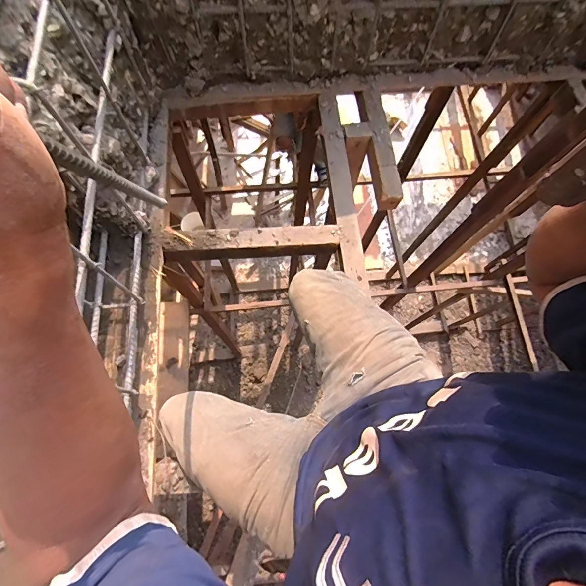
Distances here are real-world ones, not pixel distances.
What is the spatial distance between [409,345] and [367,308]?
3.96 inches

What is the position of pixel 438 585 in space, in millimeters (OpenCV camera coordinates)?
(71, 143, 168)

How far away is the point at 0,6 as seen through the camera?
0.466 meters

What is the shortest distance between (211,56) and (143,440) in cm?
85.3

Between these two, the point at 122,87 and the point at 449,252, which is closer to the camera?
the point at 122,87

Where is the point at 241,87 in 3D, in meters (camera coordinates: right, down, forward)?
(-0.134, -0.532, 0.889)

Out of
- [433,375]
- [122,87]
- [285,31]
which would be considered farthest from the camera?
[285,31]

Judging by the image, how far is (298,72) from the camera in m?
0.866

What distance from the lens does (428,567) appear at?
0.178 metres

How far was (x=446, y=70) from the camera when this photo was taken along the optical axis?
35.95 inches

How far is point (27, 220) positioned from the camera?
123mm

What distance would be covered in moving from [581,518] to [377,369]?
42.1cm

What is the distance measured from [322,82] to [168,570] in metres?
0.998

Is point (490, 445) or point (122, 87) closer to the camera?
point (490, 445)

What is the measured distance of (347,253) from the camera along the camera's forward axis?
0.774 m

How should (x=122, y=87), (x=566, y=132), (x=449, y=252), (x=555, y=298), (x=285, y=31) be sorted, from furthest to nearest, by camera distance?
(x=449, y=252)
(x=566, y=132)
(x=285, y=31)
(x=122, y=87)
(x=555, y=298)

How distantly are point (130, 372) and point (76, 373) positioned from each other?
477 millimetres

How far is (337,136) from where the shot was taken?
858 mm

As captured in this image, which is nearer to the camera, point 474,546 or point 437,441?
point 474,546

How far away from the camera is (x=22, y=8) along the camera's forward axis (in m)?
0.493

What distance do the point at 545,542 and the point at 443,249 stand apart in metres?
1.649

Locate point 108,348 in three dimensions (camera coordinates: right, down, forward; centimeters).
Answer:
(-36.0, 10.9, 66.9)

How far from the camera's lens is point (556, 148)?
0.906m
